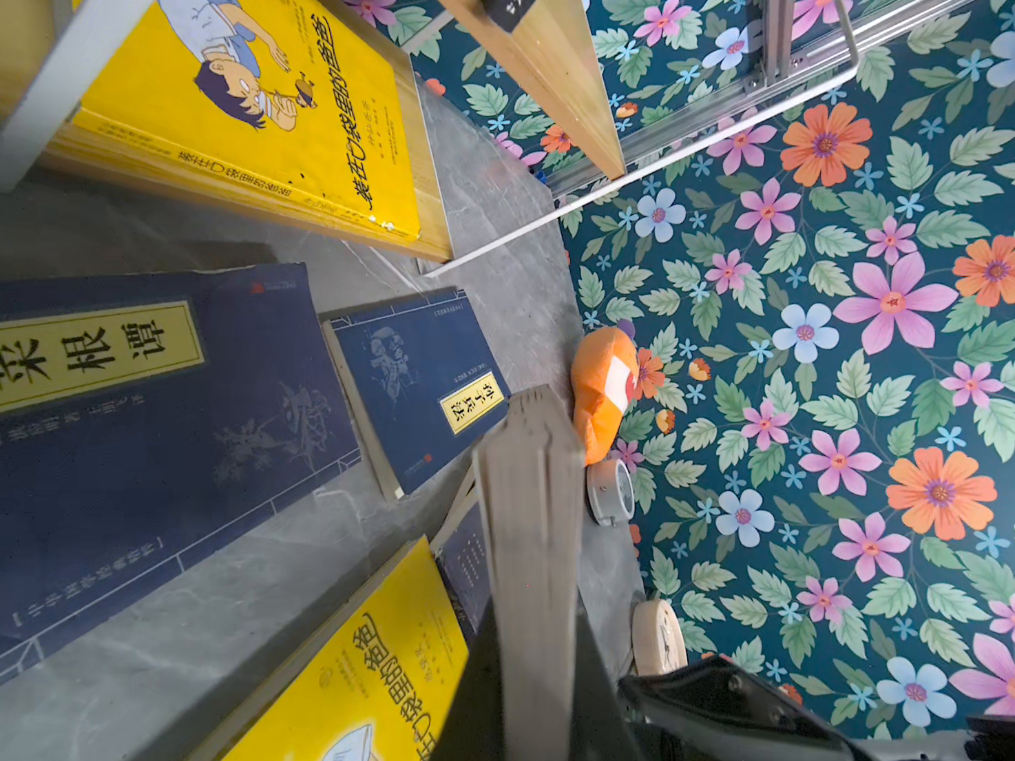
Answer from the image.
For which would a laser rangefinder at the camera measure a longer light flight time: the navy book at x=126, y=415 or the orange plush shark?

the orange plush shark

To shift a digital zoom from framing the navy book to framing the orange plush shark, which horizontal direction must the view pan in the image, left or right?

right

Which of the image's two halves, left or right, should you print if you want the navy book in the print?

left

